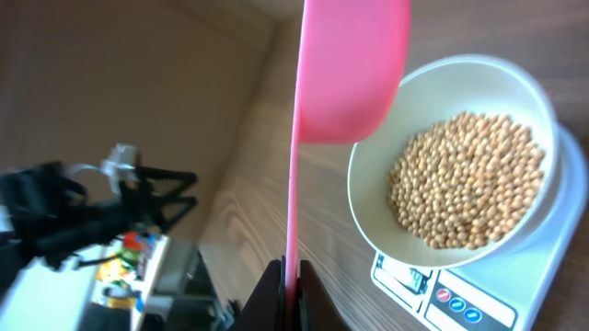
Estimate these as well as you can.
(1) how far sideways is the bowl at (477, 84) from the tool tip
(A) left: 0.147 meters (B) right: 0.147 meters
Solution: B
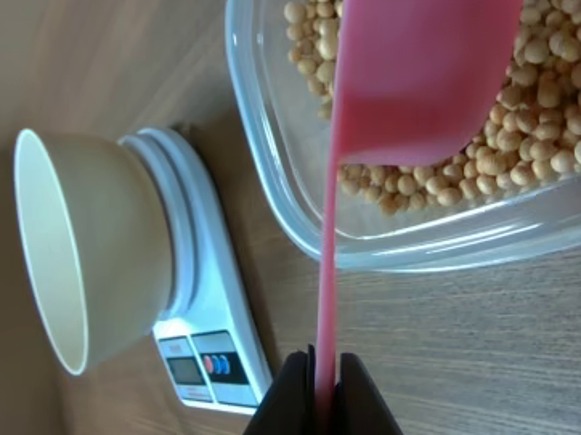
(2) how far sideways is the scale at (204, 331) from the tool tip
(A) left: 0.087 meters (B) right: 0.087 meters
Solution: A
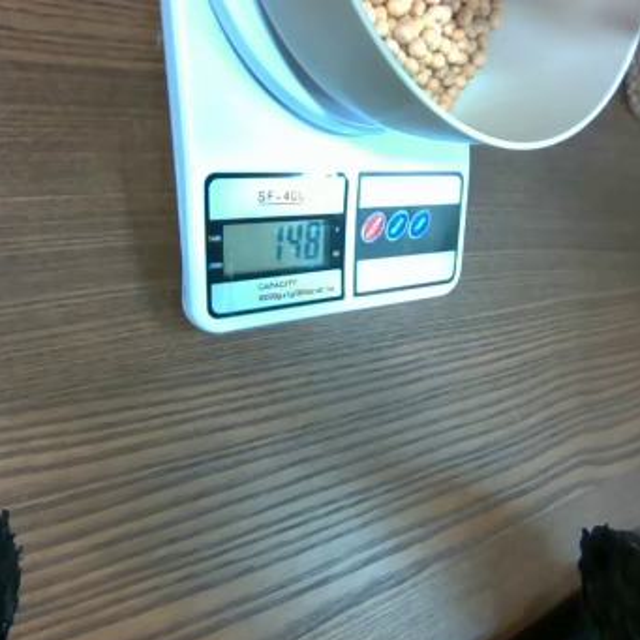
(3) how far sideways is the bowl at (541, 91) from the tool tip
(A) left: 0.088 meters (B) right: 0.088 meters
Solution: B
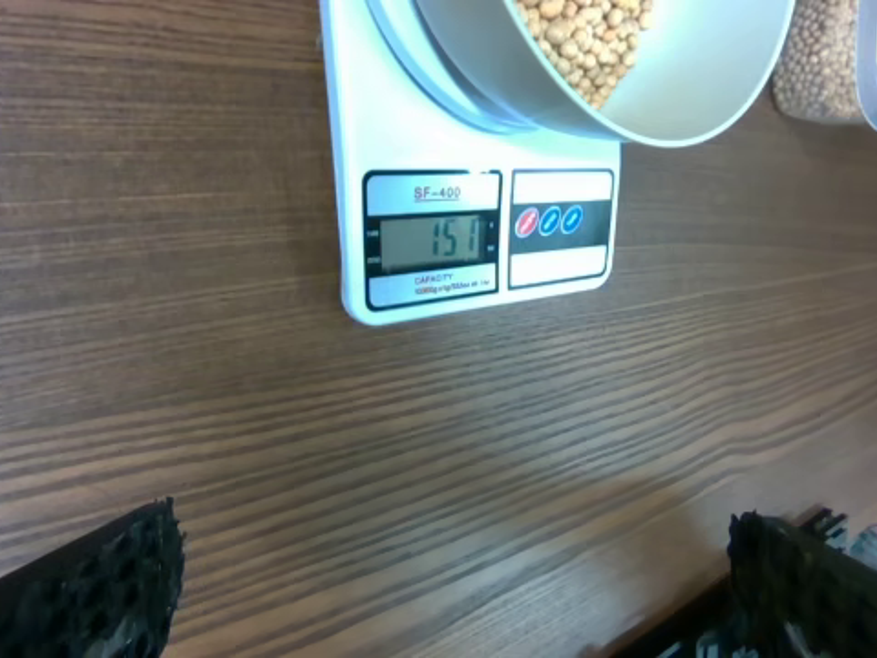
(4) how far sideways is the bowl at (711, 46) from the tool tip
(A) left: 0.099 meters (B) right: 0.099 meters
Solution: B
